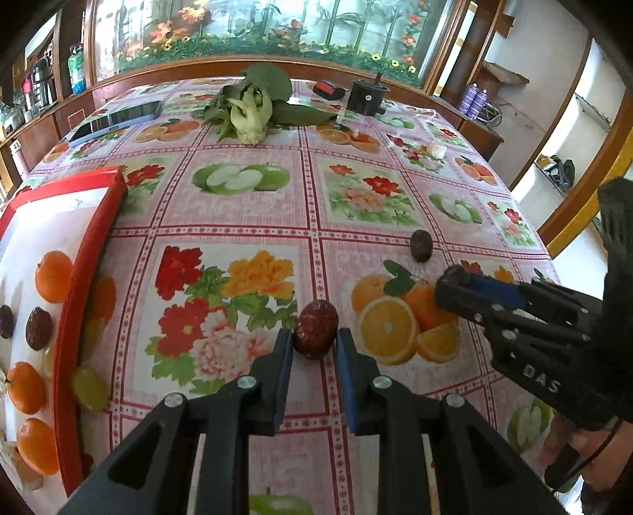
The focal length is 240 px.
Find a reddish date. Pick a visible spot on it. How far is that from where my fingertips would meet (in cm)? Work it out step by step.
Where the fingertips would meet: pixel (312, 336), depth: about 13.1 cm
Reddish date: pixel (314, 334), depth: about 11.2 cm
Forward = object depth - fingertip depth = 11.2 - 13.1 = -1.9 cm
Right of the fingertips: about 0.1 cm
Down from the fingertips: about -0.6 cm
Straight-line distance = sqrt(forward^2 + right^2 + down^2) = sqrt((-1.9)^2 + 0.1^2 + (-0.6)^2) = 2.0 cm
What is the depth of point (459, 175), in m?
0.302
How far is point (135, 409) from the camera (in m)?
0.087
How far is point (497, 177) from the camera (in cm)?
33.6
